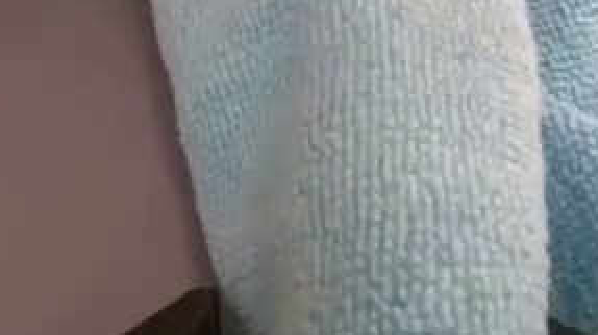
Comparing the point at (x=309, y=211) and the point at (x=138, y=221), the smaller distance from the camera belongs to the point at (x=309, y=211).
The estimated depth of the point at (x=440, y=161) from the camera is 0.093 m.
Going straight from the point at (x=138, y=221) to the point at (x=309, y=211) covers 0.046 m.
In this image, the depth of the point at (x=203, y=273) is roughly 0.123 m.
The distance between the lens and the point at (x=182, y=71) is 0.122 m.
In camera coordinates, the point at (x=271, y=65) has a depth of 0.111 m.
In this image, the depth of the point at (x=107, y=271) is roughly 0.122 m.
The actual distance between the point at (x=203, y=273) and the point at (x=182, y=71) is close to 0.037 m.
